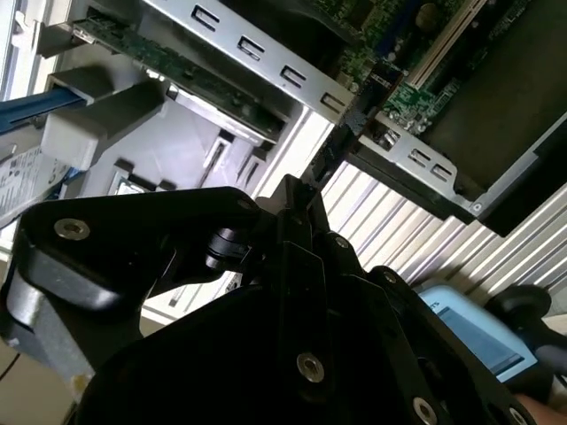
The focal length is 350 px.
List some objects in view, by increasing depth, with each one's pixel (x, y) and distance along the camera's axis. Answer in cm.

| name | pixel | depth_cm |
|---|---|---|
| green circuit board | [175, 68] | 26.3 |
| green motherboard | [400, 33] | 28.8 |
| green circuit board | [381, 27] | 28.8 |
| green circuit board | [414, 110] | 32.1 |
| light blue handheld device | [500, 349] | 44.5 |

